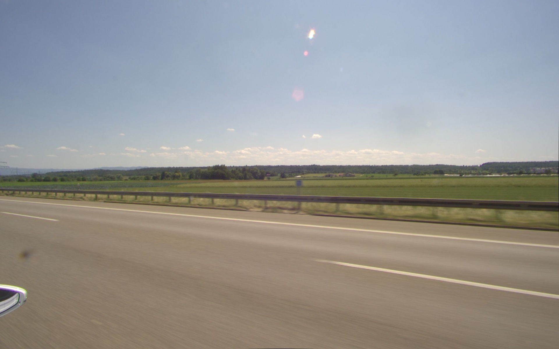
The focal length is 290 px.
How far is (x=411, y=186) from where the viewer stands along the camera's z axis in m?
61.8

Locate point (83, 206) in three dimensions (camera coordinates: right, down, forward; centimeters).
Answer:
(-1254, 161, 1830)

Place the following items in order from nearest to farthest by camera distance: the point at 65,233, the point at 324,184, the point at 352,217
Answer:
the point at 65,233 → the point at 352,217 → the point at 324,184

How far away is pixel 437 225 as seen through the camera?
10038 mm

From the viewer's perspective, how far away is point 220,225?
1017 centimetres

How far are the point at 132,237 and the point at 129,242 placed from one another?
0.60 metres

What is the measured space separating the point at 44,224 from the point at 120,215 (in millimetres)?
2957

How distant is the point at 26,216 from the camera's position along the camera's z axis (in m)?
12.7

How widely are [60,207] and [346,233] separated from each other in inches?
694

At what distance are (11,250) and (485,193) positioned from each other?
48116mm

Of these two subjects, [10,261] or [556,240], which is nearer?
[10,261]

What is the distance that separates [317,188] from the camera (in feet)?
208

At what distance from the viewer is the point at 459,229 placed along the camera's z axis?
9.36m

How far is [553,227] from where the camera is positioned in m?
8.75

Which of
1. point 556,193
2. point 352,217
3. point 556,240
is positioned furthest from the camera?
point 556,193

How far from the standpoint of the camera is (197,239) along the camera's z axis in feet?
25.2

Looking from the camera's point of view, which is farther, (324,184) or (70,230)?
(324,184)

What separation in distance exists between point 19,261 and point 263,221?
23.7ft

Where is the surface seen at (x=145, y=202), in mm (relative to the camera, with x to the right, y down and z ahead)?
(-9270, 1513, 19704)

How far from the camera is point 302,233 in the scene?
8419 mm

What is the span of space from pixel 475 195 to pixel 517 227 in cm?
3378

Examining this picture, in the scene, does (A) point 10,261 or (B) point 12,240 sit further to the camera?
(B) point 12,240

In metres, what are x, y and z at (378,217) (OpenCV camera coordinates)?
(3.96, 1.44, 11.44)
